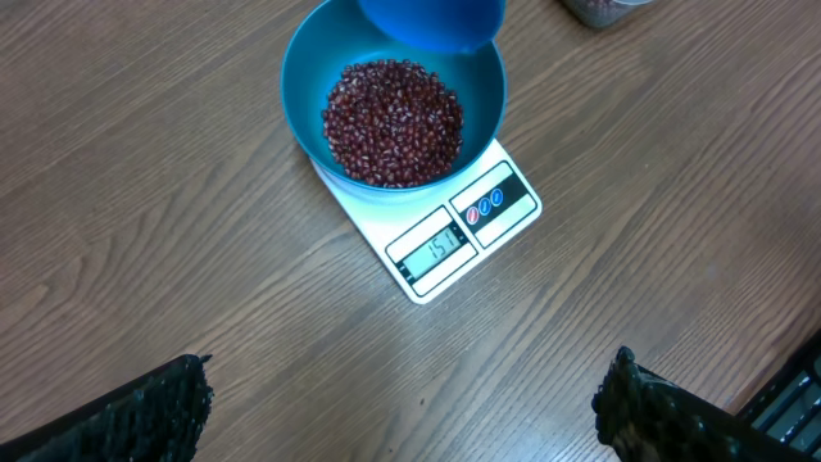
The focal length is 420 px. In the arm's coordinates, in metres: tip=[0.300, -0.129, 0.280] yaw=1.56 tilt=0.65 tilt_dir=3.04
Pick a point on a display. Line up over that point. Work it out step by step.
Display: pixel (431, 252)
Where the gripper would land: (389, 328)
Gap right in the image ≈ 0.036 m
Gap up in the image ≈ 0.068 m
Image right, in the arm's axes = (cos(yaw), sin(yaw)) = (cos(1.56), sin(1.56)) = (0.011, 1.000)
Image up, in the arm's axes = (-sin(yaw), cos(yaw)) = (-1.000, 0.011)
Move = gap right × image right + gap up × image up = 0.036 × (0.011, 1.000) + 0.068 × (-1.000, 0.011) = (-0.068, 0.037) m
Goal = tip + move = (0.300, -0.129) + (-0.068, 0.037) = (0.232, -0.092) m
Distance to move = √((-0.068)² + 0.037²) = 0.077 m
Lined up already (within 0.02 m)? 0.077 ≥ 0.02, so no
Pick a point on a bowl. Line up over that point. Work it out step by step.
Bowl: pixel (338, 40)
Where the gripper would land: (389, 328)
Gap right in the image ≈ -0.048 m
Gap up in the image ≈ 0.237 m
Image right, in the arm's axes = (cos(yaw), sin(yaw)) = (cos(1.56), sin(1.56)) = (0.011, 1.000)
Image up, in the arm's axes = (-sin(yaw), cos(yaw)) = (-1.000, 0.011)
Move = gap right × image right + gap up × image up = -0.048 × (0.011, 1.000) + 0.237 × (-1.000, 0.011) = (-0.238, -0.045) m
Goal = tip + move = (0.300, -0.129) + (-0.238, -0.045) = (0.062, -0.174) m
Distance to move = √((-0.238)² + (-0.045)²) = 0.242 m
Lined up already (within 0.02 m)? 0.242 ≥ 0.02, so no
